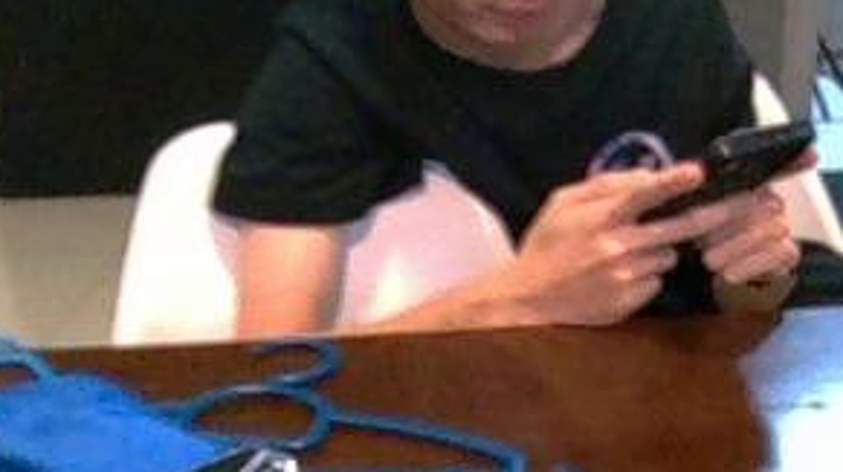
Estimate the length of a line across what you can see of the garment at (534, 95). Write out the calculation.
Real size ≈ 40.8 cm
Opposite edges: (237, 119), (751, 79)
Apparent size = √((751 − 237)² + (119 − 79)²) = 516 px
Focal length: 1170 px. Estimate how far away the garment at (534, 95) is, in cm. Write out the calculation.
Depth = focal length × real size / apparent size = 1170 × 40.8 / 516 = 92.5 cm
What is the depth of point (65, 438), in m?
0.31
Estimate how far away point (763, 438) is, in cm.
58.1
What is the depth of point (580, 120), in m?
0.91
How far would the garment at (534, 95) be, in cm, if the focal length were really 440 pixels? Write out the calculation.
Depth = focal length × real size / apparent size = 440 × 40.8 / 516 = 34.8 cm
